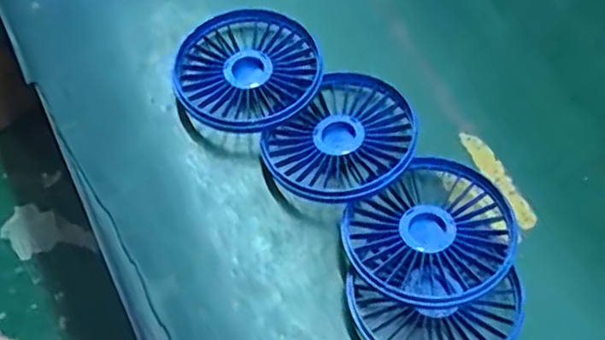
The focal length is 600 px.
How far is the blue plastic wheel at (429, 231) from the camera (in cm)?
32.1
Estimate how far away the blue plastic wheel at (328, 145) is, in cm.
34.6
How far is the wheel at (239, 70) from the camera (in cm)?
36.4
